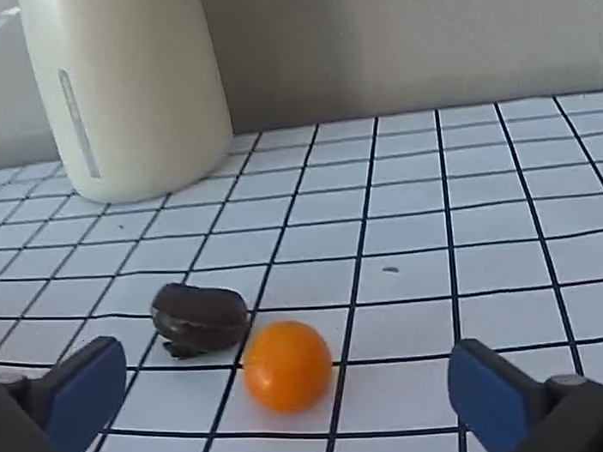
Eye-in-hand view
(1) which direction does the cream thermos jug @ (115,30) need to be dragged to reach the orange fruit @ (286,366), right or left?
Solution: right
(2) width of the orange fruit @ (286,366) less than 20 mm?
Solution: Nope
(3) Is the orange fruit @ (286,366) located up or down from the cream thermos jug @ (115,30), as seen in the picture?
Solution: down
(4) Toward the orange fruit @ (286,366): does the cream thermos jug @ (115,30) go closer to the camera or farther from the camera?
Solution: closer
